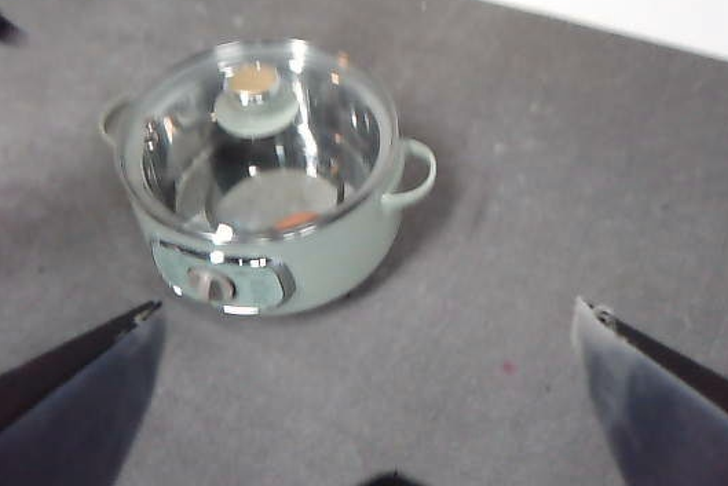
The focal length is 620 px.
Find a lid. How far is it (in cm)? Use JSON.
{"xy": [251, 161], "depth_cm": 63.9}
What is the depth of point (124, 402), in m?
0.110
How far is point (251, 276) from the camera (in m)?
0.486
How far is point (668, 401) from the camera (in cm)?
10.1
